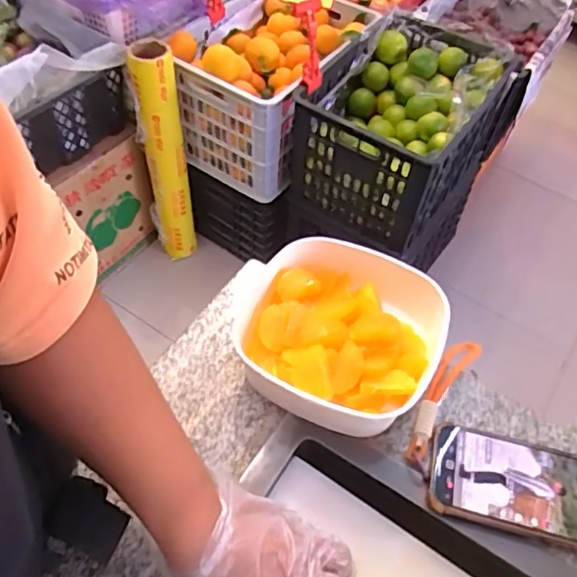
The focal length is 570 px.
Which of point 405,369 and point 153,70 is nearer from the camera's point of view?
point 405,369

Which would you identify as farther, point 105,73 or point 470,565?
point 105,73

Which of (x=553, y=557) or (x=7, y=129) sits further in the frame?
(x=553, y=557)

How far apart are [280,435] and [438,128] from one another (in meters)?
1.044

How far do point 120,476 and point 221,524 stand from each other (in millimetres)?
70

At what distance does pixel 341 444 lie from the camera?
490 millimetres

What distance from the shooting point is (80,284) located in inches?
13.63

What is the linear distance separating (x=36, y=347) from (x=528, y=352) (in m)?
1.445

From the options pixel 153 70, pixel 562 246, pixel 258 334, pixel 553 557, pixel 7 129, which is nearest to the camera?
pixel 7 129

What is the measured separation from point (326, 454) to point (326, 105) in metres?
1.047

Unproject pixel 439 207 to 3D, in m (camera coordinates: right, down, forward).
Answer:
(0.390, -0.209, 1.473)

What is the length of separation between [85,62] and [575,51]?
165.2cm

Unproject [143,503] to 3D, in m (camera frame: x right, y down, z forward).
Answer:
(-0.090, 0.134, 0.355)

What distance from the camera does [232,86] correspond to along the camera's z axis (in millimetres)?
1283

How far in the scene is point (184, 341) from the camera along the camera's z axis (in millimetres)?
546

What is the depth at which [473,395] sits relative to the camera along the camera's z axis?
515 millimetres

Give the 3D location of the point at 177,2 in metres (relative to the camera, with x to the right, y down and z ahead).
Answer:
(-0.268, -0.690, 1.373)

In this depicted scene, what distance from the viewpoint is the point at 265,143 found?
1.347 meters

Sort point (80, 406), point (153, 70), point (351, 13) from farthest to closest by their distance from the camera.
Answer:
point (351, 13) → point (153, 70) → point (80, 406)

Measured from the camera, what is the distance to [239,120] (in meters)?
1.351

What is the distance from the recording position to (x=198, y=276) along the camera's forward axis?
187.1 centimetres

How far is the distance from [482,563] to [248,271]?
339 millimetres

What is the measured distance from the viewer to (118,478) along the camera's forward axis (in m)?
0.359
